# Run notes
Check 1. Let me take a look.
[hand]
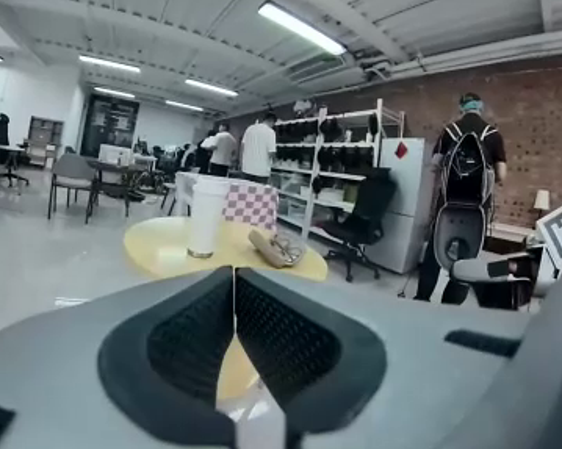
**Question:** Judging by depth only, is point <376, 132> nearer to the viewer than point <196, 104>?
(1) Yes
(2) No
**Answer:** 1

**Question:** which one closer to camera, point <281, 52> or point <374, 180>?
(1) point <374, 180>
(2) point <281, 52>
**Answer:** 1

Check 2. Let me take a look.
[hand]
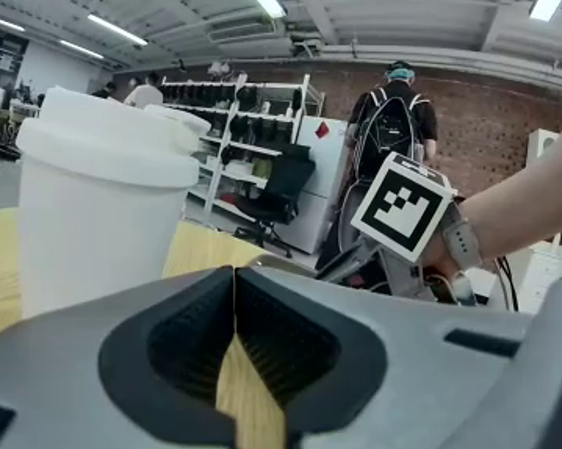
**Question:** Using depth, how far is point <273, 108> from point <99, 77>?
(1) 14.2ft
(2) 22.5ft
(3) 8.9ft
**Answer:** 1

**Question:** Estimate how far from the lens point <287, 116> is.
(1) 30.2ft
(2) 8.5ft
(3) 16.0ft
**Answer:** 2

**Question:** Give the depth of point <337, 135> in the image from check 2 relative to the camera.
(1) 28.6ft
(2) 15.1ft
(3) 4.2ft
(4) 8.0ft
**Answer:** 4

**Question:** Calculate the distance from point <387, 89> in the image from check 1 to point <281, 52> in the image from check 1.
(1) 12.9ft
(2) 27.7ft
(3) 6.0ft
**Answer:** 3

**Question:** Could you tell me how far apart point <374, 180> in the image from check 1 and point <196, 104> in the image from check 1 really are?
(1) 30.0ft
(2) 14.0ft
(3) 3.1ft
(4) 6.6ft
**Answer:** 2

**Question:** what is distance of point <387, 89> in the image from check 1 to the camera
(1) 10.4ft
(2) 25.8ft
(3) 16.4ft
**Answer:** 1

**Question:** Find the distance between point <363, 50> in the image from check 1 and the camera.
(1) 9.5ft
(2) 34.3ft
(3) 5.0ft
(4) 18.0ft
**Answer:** 1

